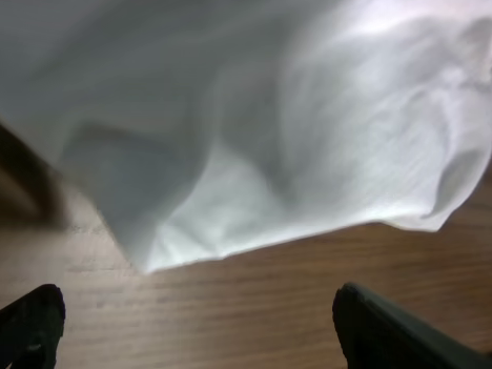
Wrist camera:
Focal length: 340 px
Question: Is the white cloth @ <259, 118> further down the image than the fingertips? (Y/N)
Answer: N

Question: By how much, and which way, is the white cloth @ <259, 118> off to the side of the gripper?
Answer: 20 mm to the right

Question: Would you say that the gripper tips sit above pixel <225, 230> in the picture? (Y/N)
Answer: N

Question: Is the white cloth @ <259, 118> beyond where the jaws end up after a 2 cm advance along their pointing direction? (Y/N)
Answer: Y

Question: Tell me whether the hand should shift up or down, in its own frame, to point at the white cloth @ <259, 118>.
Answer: up

